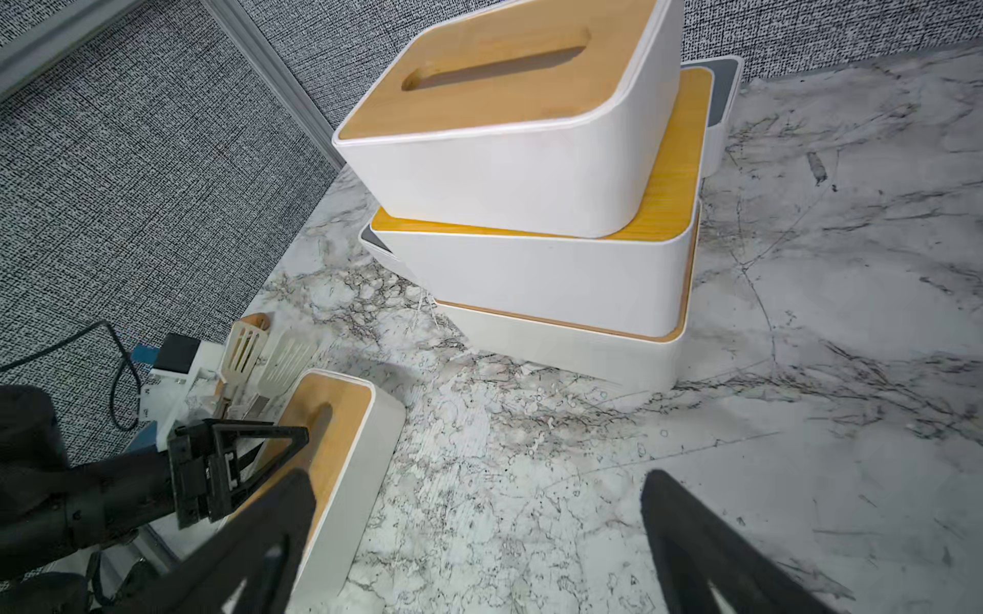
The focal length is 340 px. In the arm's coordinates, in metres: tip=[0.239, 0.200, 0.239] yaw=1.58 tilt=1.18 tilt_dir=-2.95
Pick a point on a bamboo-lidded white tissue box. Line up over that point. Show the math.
Bamboo-lidded white tissue box: pixel (507, 126)
Going straight down, the gripper lands at: (603, 560)
Error right in the image ≈ 0.024 m (measured in the arm's xy plane; from this camera angle, the point appears left of the landing spot)
Error up in the image ≈ 0.121 m
Image right, in the arm's axes = (cos(yaw), sin(yaw)) = (cos(1.58), sin(1.58)) = (-0.009, 1.000)
Image up, in the arm's axes = (-sin(yaw), cos(yaw)) = (-1.000, -0.009)
Move = error right × image right + error up × image up = 0.024 × (-0.009, 1.000) + 0.121 × (-1.000, -0.009) = (-0.121, 0.023) m
New position = tip + move = (0.239, 0.200) + (-0.121, 0.023) = (0.118, 0.223) m
Distance to move = √((-0.121)² + 0.023²) = 0.123 m
Lined up already (within 0.02 m)? 0.123 ≥ 0.02, so no
